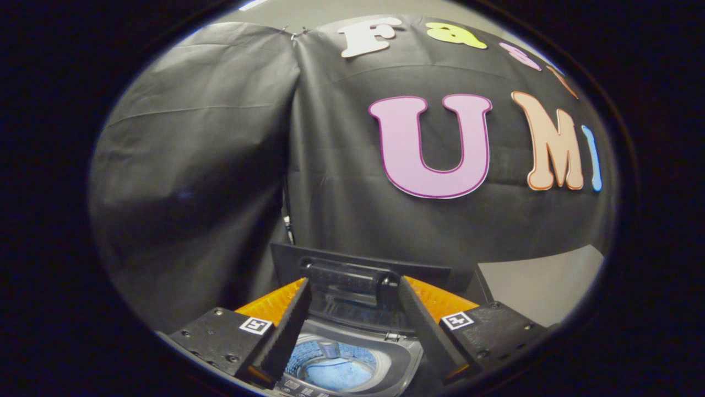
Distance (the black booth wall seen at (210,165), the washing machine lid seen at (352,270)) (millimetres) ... 397
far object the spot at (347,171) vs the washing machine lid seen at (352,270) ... spot at (347,171)
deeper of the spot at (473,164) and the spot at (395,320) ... spot at (473,164)
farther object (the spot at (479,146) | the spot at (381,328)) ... spot at (479,146)
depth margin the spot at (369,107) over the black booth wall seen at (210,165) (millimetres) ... 125
